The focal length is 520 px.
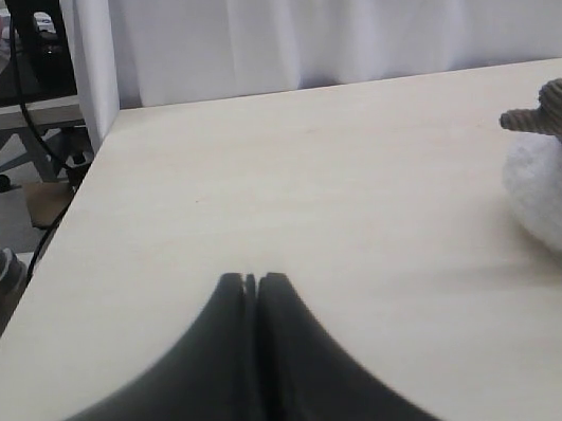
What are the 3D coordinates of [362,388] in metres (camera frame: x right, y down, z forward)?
(0.011, 0.024, 0.072)

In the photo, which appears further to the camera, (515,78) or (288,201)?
(515,78)

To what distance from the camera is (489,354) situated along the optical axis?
308 mm

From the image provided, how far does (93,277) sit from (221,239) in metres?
0.103

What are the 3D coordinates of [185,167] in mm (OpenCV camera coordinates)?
(-98, -44, 531)

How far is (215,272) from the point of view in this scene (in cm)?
39.1

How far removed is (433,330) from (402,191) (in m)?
0.155

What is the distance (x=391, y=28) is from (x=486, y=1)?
0.361 feet

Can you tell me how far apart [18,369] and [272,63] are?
17.60 inches

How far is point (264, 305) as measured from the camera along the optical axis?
99 mm

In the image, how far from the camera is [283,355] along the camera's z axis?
0.081 meters

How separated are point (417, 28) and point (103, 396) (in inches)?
20.75

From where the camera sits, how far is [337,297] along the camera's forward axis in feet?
1.171

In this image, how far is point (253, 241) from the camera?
417 mm

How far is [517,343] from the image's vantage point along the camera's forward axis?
1.029 ft

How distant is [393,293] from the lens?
0.356 metres

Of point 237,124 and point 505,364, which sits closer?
point 505,364

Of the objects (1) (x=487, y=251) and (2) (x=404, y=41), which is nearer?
(1) (x=487, y=251)

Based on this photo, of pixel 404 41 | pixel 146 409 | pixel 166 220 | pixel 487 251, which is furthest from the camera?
pixel 404 41

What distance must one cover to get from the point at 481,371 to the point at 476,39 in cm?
46.9

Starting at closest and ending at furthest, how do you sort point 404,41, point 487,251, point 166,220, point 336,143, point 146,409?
point 146,409 < point 487,251 < point 166,220 < point 336,143 < point 404,41

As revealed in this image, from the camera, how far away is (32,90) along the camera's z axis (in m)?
0.733

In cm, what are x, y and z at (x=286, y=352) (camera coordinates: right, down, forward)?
(0.1, 2.2, 8.2)
